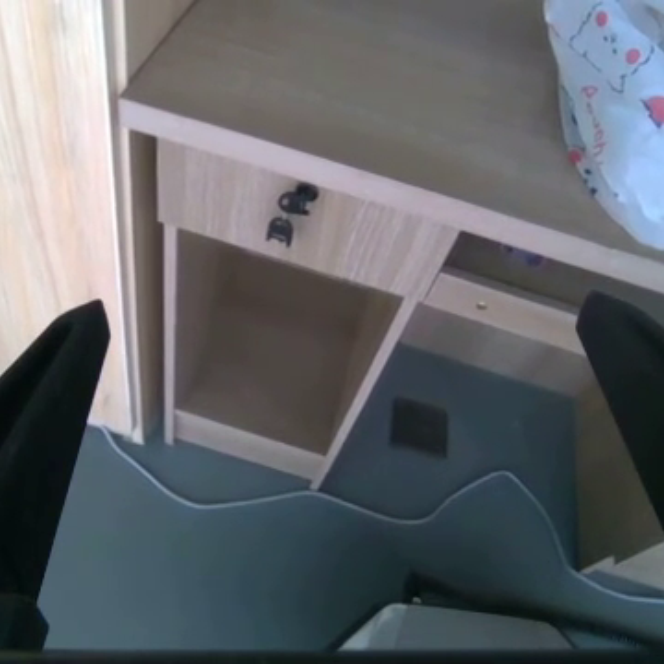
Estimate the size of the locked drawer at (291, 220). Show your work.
Real size: about 28.5 cm
Opposite edges: (159, 179), (439, 267)
Apparent size = sqrt((439 - 159)^2 + (267 - 179)^2) = 294 px
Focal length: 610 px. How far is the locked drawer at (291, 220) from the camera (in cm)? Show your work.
Distance = focal length * real size / apparent size = 610 * 28.5 / 294 = 59.1 cm
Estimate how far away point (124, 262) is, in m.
0.683
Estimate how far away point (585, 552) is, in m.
1.080
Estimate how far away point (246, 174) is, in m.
0.553
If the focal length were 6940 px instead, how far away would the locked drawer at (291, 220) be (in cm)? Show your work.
Distance = focal length * real size / apparent size = 6940 * 28.5 / 294 = 672.8 cm
